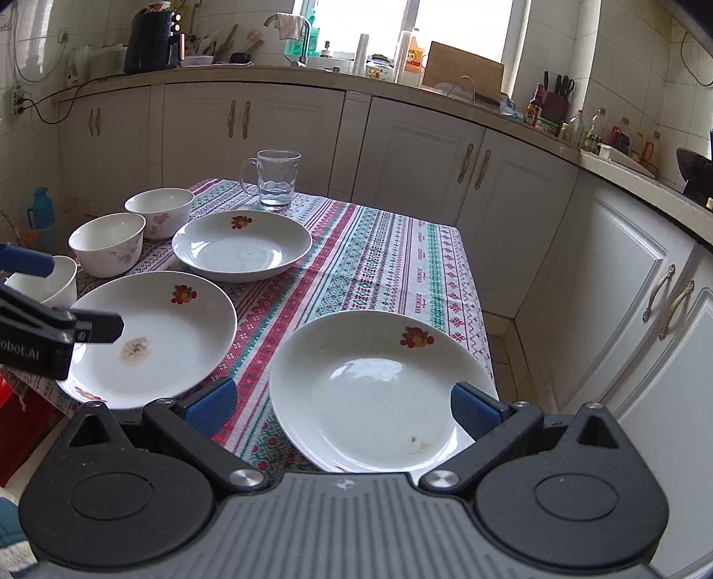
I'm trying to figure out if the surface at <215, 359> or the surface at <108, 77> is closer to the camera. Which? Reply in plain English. The nearer one is the surface at <215, 359>.
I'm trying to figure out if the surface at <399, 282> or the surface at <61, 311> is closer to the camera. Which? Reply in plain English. The nearer one is the surface at <61, 311>.
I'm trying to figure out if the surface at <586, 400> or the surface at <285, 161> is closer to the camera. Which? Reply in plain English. The nearer one is the surface at <285, 161>.
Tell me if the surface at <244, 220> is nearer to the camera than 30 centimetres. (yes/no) No.
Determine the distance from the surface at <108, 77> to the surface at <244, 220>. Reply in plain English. My estimate is 143.3 centimetres.
